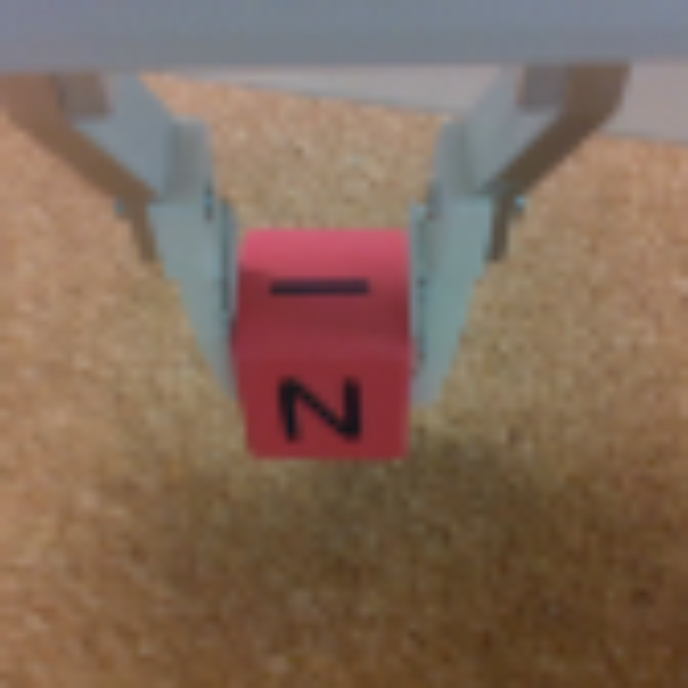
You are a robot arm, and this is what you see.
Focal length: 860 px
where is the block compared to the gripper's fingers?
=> the block is between the two gripper fingers.
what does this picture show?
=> a robot gripper holds a reddish-pink block with black markings above a brown speckled surface.
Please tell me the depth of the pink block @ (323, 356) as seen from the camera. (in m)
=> Estimated at 0.182 metres.
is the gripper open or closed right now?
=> closed around a block
